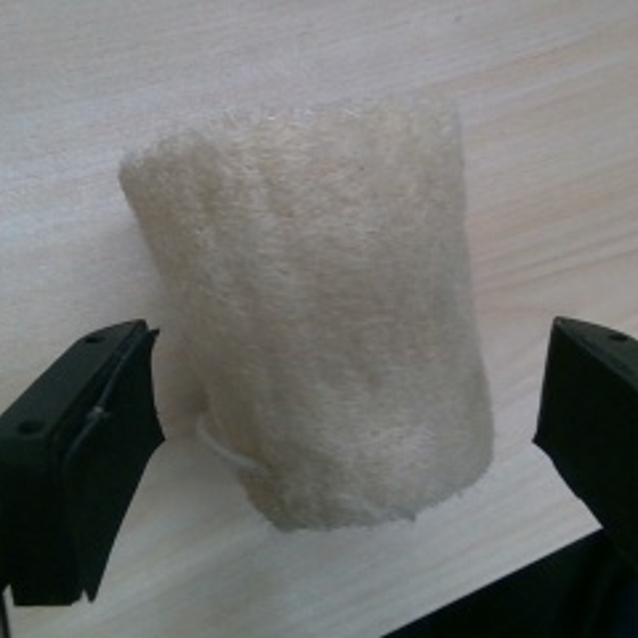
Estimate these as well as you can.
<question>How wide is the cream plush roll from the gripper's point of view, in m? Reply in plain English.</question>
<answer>Best guess: 0.052 m.</answer>
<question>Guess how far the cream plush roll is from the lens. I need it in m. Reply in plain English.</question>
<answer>I'd estimate 0.091 m.</answer>
